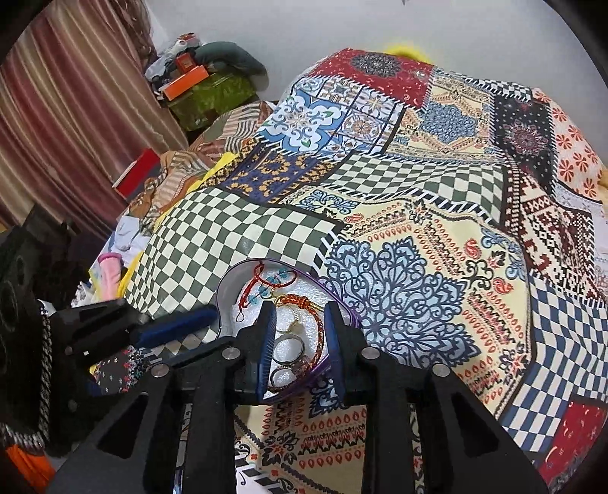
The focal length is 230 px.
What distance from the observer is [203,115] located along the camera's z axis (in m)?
1.20

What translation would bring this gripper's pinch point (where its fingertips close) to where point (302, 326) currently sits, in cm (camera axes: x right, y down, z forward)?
(0.3, 1.0, 1.0)

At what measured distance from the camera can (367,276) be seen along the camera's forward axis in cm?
16.1

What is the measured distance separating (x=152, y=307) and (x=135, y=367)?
67 mm

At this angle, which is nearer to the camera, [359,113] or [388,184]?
[388,184]

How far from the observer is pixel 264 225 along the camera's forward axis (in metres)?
0.21

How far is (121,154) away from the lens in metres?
1.22

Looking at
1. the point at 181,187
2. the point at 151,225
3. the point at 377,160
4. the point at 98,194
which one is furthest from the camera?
the point at 98,194

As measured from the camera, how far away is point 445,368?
0.06 metres

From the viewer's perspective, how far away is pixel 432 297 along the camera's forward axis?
140 mm

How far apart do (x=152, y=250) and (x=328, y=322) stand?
256 millimetres

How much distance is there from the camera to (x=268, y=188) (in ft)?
0.86

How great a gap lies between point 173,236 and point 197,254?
0.05 metres

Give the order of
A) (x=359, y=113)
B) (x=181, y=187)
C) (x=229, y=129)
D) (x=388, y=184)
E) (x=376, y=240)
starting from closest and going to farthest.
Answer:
(x=376, y=240) → (x=388, y=184) → (x=359, y=113) → (x=181, y=187) → (x=229, y=129)

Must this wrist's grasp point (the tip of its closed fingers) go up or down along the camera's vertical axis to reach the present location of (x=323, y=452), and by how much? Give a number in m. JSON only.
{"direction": "down", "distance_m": 0.074}

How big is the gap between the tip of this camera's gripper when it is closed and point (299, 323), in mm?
15

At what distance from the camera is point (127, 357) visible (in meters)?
0.18

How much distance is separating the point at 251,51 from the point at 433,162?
1.52 metres

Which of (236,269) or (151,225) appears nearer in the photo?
(236,269)

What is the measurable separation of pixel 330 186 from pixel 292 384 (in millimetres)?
199

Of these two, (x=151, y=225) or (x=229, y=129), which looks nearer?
(x=151, y=225)

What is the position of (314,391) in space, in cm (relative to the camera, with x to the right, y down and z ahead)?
(1.2, 9.4, 13.7)

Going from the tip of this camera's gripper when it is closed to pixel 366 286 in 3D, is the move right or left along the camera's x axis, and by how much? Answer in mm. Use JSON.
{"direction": "right", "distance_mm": 48}

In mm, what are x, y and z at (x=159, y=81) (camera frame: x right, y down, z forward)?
(-937, -1164, 1088)

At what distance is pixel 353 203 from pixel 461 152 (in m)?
0.20

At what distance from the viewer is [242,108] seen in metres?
0.86

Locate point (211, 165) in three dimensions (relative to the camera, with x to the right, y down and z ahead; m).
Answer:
(-0.319, -0.325, 0.806)
